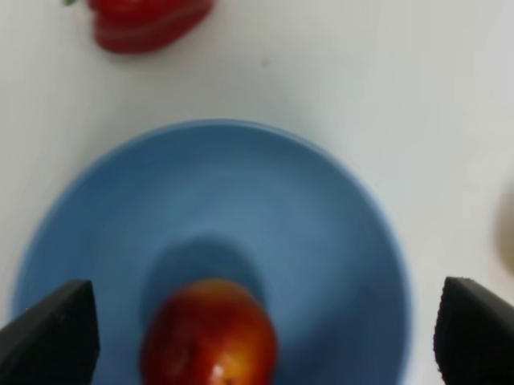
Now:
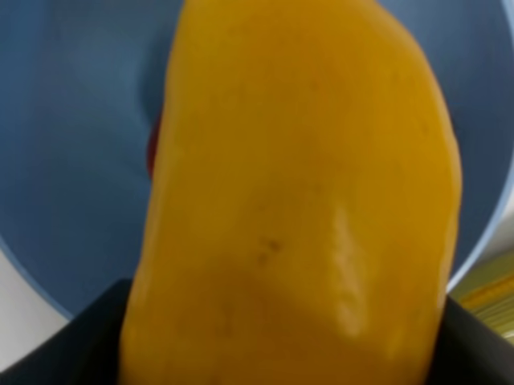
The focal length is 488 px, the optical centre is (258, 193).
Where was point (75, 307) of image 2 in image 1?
on the gripper
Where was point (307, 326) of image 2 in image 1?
out of view
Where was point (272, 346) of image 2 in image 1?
out of view
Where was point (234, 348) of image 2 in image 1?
out of view
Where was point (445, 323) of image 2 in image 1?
on the gripper
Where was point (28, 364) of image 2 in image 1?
on the gripper
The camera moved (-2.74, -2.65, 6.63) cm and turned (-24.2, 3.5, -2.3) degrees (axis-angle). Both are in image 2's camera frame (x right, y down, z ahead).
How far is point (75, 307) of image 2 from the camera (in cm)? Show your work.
Same point in image 1: it moves with the camera, so can't triangulate
Depth by eye ≈ 10.1 cm
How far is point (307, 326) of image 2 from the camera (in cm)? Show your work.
Same point in image 1: out of view, so can't triangulate
Depth by eye ≈ 8.2 cm
